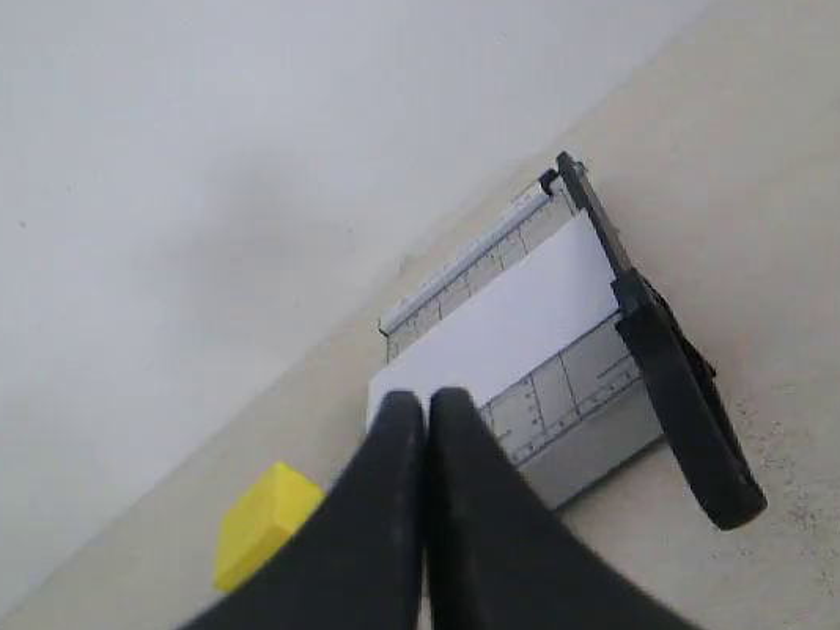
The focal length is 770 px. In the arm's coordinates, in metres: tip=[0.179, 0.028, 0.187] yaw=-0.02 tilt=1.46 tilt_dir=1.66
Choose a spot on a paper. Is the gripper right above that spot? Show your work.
Paper: pixel (545, 302)
Where the gripper would land: below the picture
Offset right in the picture ≈ -0.067 m
Offset up in the picture ≈ 0.289 m
Picture right, in the arm's axes = (cos(yaw), sin(yaw)) = (cos(-0.02), sin(-0.02)) = (1.000, -0.020)
Picture up, in the arm's axes = (-sin(yaw), cos(yaw)) = (0.020, 1.000)
Move = offset right * picture right + offset up * picture up = -0.067 * (1.000, -0.020) + 0.289 * (0.020, 1.000) = (-0.061, 0.290) m
Goal = tip + move = (0.179, 0.028) + (-0.061, 0.290) = (0.118, 0.318) m
Distance to move = sqrt((-0.061)^2 + 0.290^2) = 0.296 m
Lined up (within 0.02 m)? 0.296 >= 0.02, so no
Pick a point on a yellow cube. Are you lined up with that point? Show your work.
Yellow cube: pixel (282, 498)
Where the gripper would land: below the picture
Offset right in the picture ≈ -0.282 m
Offset up in the picture ≈ 0.269 m
Picture right, in the arm's axes = (cos(yaw), sin(yaw)) = (cos(-0.02), sin(-0.02)) = (1.000, -0.020)
Picture up, in the arm's axes = (-sin(yaw), cos(yaw)) = (0.020, 1.000)
Move = offset right * picture right + offset up * picture up = -0.282 * (1.000, -0.020) + 0.269 * (0.020, 1.000) = (-0.277, 0.275) m
Goal = tip + move = (0.179, 0.028) + (-0.277, 0.275) = (-0.098, 0.303) m
Distance to move = sqrt((-0.277)^2 + 0.275^2) = 0.390 m
Lined up (within 0.02 m)? 0.390 >= 0.02, so no
